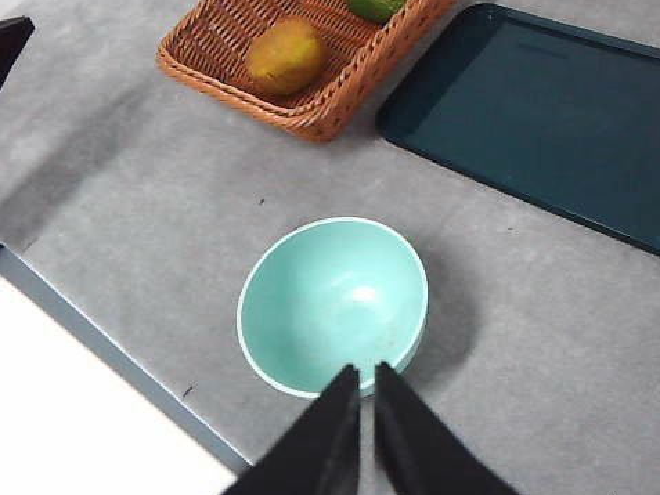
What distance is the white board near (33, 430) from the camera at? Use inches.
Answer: 17.9 in
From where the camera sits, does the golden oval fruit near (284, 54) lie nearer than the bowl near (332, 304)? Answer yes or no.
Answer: No
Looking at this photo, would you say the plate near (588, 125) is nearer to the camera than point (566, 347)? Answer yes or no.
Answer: No
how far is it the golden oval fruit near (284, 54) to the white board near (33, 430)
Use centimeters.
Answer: 33.7 cm
